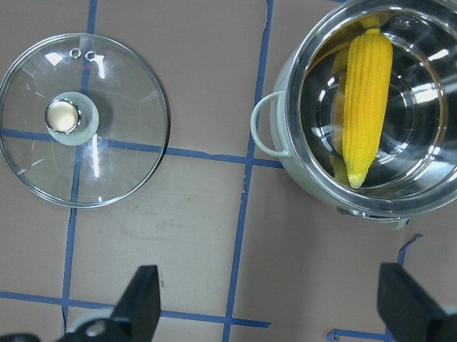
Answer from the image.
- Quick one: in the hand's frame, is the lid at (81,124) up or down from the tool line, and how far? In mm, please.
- 52mm up
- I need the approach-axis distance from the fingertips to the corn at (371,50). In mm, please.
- Around 300mm
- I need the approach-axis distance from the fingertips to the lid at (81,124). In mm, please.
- Around 311mm
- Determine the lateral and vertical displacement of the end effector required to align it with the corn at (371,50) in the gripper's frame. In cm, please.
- 13.2cm right and 13.8cm up
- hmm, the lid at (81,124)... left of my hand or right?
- Left
